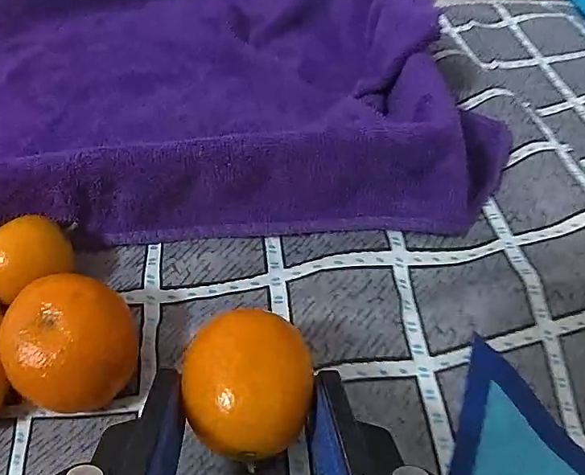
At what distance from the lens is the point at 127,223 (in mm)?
166

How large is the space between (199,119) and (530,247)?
0.143 meters

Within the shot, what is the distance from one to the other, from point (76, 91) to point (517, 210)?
0.213 m

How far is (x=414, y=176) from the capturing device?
0.159 metres

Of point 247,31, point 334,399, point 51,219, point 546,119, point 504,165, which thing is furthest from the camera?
point 247,31

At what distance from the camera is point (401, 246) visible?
0.168 metres

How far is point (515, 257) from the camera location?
161mm

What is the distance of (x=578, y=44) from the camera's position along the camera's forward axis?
0.793ft

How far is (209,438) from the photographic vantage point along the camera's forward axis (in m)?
0.101

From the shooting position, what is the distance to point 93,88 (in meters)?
0.230

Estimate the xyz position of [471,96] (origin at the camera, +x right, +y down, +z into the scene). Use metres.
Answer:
(0.084, -0.066, 0.215)

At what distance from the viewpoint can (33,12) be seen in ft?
0.922

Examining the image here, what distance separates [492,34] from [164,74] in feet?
0.615

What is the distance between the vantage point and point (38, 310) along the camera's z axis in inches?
4.83

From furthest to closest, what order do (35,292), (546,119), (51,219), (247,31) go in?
(247,31) > (546,119) > (51,219) > (35,292)

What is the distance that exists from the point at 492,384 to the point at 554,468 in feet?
0.108

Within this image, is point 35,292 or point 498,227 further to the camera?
point 498,227

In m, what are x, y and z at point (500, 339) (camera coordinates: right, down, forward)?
(0.065, 0.031, 0.144)

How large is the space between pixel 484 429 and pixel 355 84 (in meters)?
0.151

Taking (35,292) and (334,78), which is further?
(334,78)

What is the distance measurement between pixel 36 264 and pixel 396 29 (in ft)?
0.550

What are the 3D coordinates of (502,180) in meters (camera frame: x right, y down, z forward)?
(0.084, -0.023, 0.185)

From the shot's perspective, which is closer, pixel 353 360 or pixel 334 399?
pixel 334 399
